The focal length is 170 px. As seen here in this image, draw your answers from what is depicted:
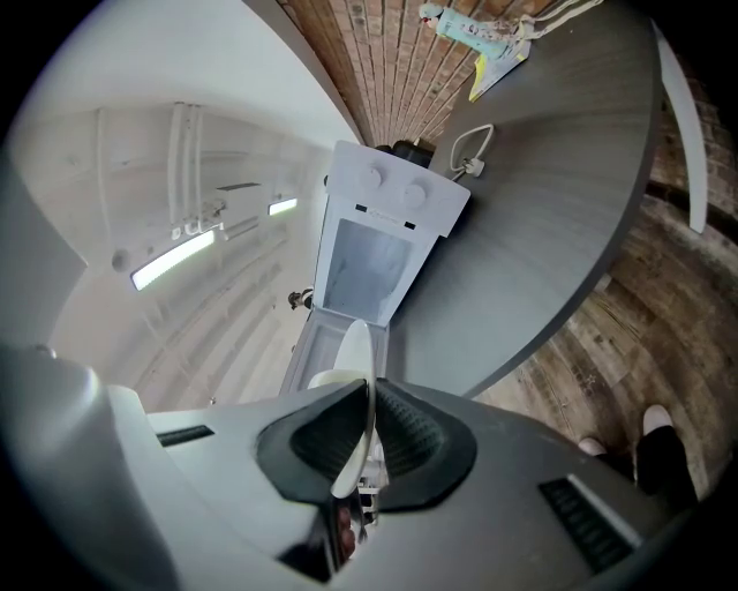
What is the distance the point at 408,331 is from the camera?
41.2 cm

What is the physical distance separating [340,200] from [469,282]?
0.279 m

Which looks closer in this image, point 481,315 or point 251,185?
point 481,315

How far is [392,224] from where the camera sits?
34.0 cm

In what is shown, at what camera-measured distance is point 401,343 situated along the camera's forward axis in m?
0.430

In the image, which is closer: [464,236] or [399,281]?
[464,236]

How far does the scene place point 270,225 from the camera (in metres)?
4.136

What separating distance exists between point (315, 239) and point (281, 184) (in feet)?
6.834

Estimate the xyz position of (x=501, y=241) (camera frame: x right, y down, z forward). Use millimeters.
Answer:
(169, -71, 190)

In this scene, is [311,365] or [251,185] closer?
[311,365]

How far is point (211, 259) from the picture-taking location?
8.084 ft

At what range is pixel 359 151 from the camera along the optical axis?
0.747ft

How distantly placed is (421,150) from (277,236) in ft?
15.907

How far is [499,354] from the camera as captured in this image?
15.3 centimetres

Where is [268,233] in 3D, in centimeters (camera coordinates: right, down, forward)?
(-283.5, -171.4, 419.5)

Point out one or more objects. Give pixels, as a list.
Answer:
- plate [356, 351]

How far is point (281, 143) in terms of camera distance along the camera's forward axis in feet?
8.527

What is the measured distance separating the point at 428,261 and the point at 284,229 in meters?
5.761
